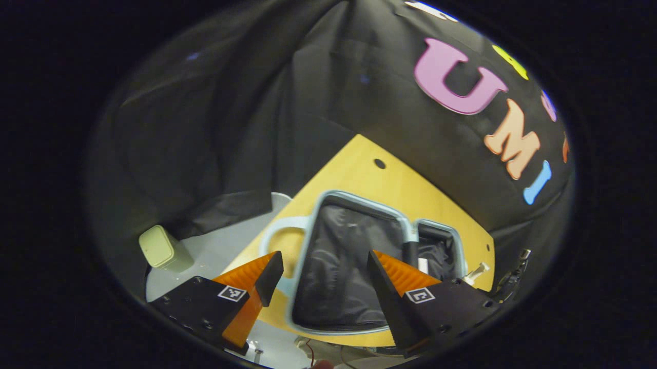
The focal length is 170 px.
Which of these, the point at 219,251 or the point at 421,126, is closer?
the point at 421,126

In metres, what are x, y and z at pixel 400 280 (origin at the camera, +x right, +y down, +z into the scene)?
(0.048, 0.070, 0.084)

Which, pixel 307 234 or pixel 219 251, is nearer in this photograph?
pixel 307 234

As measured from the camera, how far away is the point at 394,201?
465 millimetres

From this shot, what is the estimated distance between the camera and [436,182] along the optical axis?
62.3 centimetres

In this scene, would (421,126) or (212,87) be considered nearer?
(212,87)

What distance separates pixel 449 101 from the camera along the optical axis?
1.186 feet

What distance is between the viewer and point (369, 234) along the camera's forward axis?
0.30 m

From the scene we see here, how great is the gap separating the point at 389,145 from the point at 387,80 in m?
0.30

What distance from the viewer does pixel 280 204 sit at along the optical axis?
3.562 feet

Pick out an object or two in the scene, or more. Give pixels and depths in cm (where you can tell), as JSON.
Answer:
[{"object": "pale green box", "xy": [161, 248]}, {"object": "suitcase", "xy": [339, 266], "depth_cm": 24.8}]

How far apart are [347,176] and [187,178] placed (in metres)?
0.64

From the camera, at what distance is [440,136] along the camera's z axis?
1.581ft

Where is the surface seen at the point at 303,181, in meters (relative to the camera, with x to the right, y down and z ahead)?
(-0.155, -0.038, 0.996)

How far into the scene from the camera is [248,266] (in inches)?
3.82

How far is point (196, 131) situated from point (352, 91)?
603 millimetres

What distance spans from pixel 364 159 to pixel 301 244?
404 mm

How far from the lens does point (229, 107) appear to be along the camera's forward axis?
46.9 cm
